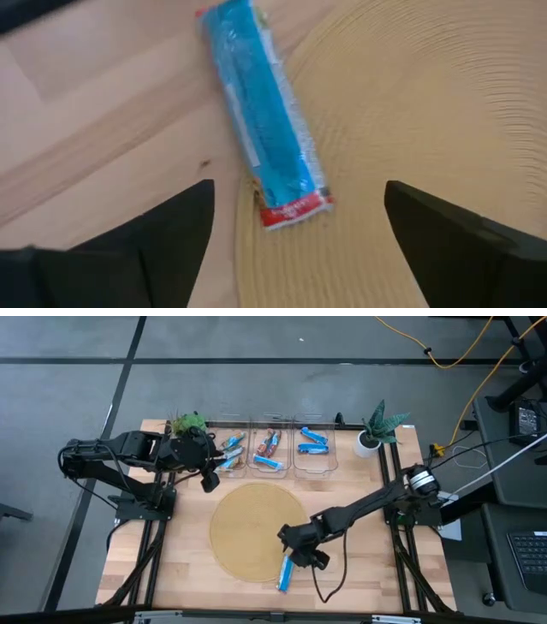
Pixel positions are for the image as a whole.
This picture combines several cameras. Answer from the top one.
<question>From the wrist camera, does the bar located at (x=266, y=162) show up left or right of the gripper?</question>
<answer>Left.</answer>
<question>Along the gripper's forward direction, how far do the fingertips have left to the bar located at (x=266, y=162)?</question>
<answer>~0.038 m.</answer>
